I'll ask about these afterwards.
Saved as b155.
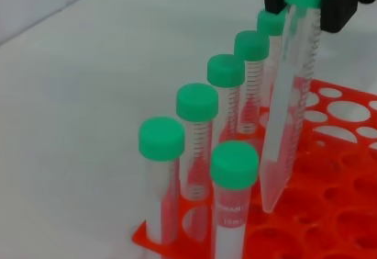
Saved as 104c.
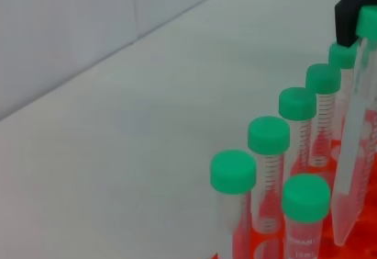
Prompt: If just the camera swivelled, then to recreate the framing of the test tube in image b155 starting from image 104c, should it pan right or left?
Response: Right

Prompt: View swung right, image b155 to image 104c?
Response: No

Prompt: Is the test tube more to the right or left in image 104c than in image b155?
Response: Right

